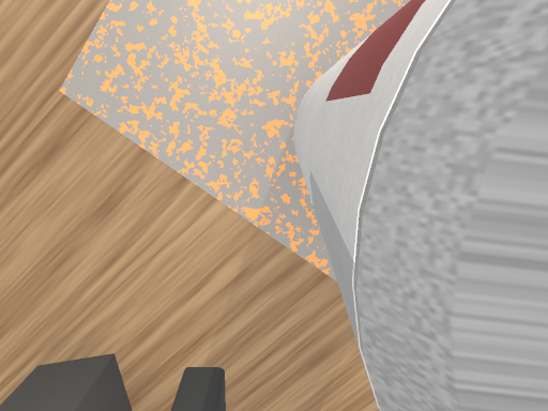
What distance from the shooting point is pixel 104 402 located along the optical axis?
0.523 feet

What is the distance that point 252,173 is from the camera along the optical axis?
154 mm

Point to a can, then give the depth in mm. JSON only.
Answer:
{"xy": [439, 201], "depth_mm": 20}

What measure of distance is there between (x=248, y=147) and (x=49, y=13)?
0.084 metres

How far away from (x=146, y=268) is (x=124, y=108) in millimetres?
64

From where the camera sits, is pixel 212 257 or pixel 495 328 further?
pixel 212 257

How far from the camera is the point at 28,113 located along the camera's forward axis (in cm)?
15.0

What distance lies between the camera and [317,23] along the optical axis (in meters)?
0.141

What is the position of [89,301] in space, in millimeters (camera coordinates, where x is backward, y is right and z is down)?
(-168, -78, 40)

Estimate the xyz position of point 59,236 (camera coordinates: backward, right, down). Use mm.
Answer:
(-161, -87, 12)

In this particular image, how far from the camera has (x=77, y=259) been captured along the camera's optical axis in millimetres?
164

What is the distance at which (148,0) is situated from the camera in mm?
140

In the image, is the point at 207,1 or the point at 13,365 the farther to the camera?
the point at 13,365

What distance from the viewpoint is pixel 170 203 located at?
0.516ft

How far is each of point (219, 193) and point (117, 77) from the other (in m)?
0.056

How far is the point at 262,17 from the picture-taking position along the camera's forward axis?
141 millimetres

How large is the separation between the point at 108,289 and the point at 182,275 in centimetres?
3.2

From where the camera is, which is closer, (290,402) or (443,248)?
(443,248)
